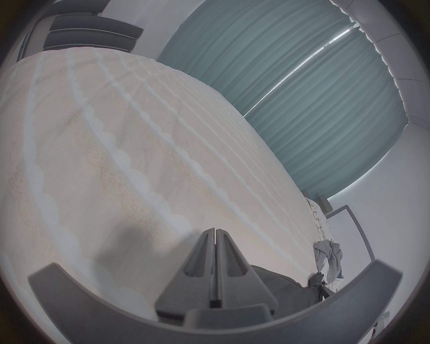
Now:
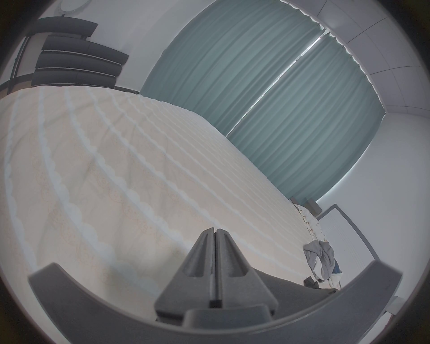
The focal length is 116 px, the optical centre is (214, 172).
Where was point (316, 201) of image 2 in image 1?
[328, 199]
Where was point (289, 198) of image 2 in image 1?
[302, 191]
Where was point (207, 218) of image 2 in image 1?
[225, 201]
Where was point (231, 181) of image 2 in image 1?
[251, 161]
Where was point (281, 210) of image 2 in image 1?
[296, 202]
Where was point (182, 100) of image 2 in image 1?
[198, 75]
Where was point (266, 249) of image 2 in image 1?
[284, 246]
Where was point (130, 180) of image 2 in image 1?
[123, 138]
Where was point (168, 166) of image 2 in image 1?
[179, 129]
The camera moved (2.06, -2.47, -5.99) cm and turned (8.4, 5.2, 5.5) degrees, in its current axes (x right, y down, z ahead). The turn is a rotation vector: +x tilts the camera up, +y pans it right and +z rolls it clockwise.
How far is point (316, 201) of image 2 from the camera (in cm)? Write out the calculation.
Match in image 1: (328, 199)
Lens distortion: too large to triangulate
Depth ≈ 143.5 cm
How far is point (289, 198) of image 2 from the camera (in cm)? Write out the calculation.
Match in image 1: (302, 191)
Lens distortion: too large to triangulate
Depth ≈ 157.3 cm
